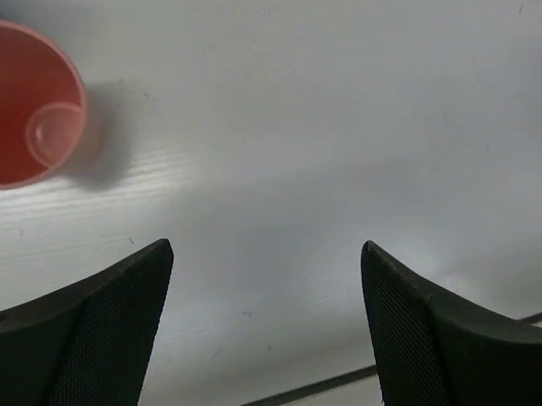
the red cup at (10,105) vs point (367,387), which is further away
Point (367,387).
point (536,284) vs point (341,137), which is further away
Point (536,284).
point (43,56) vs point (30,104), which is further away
Point (30,104).
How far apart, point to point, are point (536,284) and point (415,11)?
32.2 cm.
